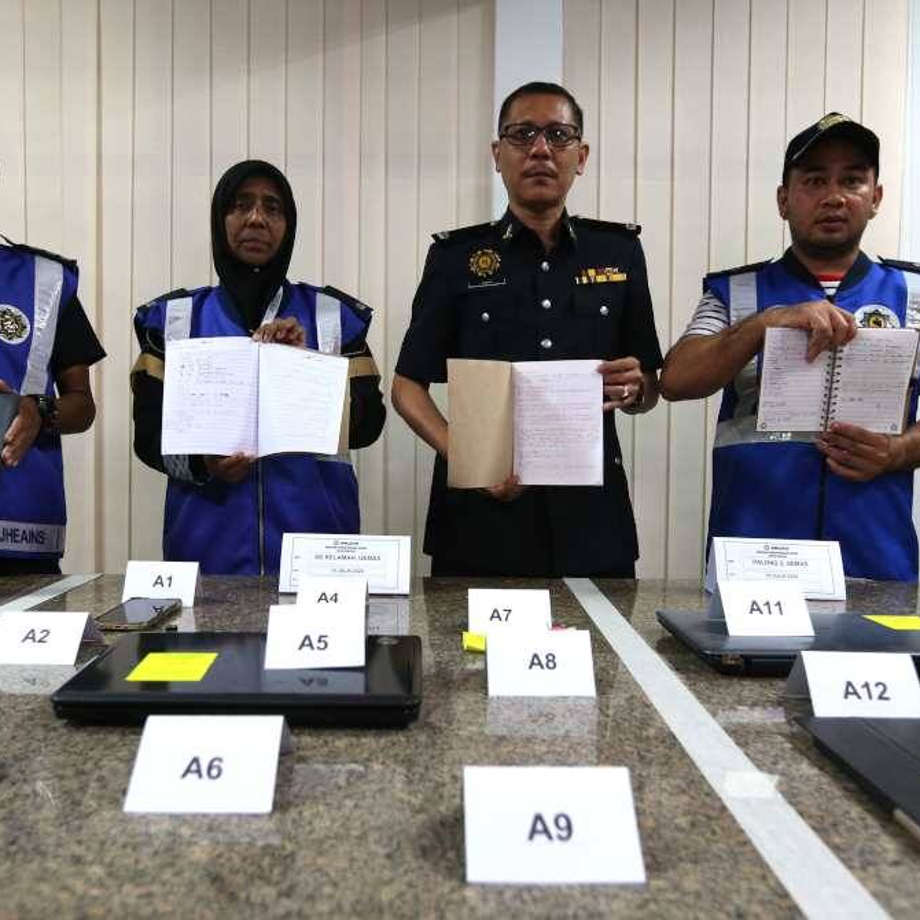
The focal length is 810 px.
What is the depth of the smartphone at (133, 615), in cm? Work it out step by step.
Opposite edges: (97, 616), (181, 610)
True size across the view ≈ 11.9 cm
Apparent size = √((181 - 97)² + (616 - 610)²) = 84 px
Depth = focal length · true size / apparent size = 810 · 11.9 / 84 = 114.8 cm
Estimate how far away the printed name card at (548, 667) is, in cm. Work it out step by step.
Opposite edges: (485, 662), (593, 662)
True size across the view ≈ 11.2 cm
Apparent size = 593 - 485 = 108 px
Depth = focal length · true size / apparent size = 810 · 11.2 / 108 = 84.0 cm
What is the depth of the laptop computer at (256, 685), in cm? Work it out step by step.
Opposite edges: (54, 692), (422, 697)
True size across the view ≈ 33.1 cm
Apparent size = √((422 - 54)² + (697 - 692)²) = 368 px
Depth = focal length · true size / apparent size = 810 · 33.1 / 368 = 72.9 cm
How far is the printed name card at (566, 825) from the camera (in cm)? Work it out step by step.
Opposite edges: (463, 825), (638, 825)
True size across the view ≈ 11.0 cm
Apparent size = 638 - 463 = 175 px
Depth = focal length · true size / apparent size = 810 · 11.0 / 175 = 50.9 cm
